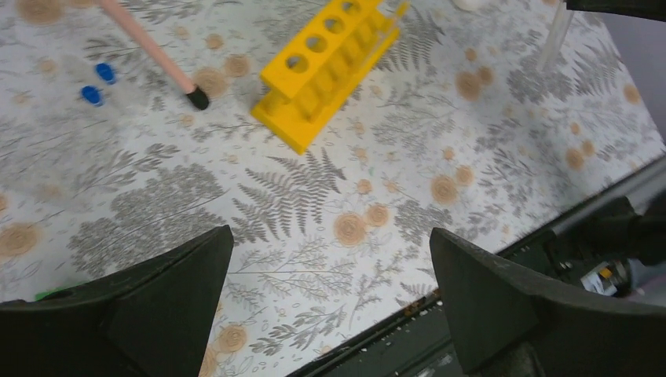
**Question:** The spot at pixel 140,123 is how far from the camera?
a) 654 millimetres
b) 2171 millimetres
c) 1192 millimetres
d) 359 millimetres
**Answer:** d) 359 millimetres

**Question:** Let me know the depth of the spot at pixel 242,98.
a) 247 millimetres
b) 397 millimetres
c) 641 millimetres
**Answer:** b) 397 millimetres

**Question:** Any idea how far the spot at pixel 242,98 is from the spot at pixel 609,246?
a) 247 millimetres
b) 539 millimetres
c) 1178 millimetres
d) 113 millimetres
**Answer:** b) 539 millimetres

**Question:** Less than 500 millimetres between the lens and the spot at pixel 282,182?
a) No
b) Yes
**Answer:** b) Yes

**Question:** Need depth of the spot at pixel 344,148 from the camera.
a) 425 millimetres
b) 222 millimetres
**Answer:** a) 425 millimetres

**Question:** what is distance of the spot at pixel 546,142 to the camera
a) 317 millimetres
b) 530 millimetres
**Answer:** b) 530 millimetres

**Question:** Depth reading at the spot at pixel 346,137?
a) 428 millimetres
b) 801 millimetres
**Answer:** a) 428 millimetres

**Question:** What distance is there between the spot at pixel 282,182 and the spot at pixel 546,142?
a) 425 millimetres
b) 238 millimetres
**Answer:** a) 425 millimetres

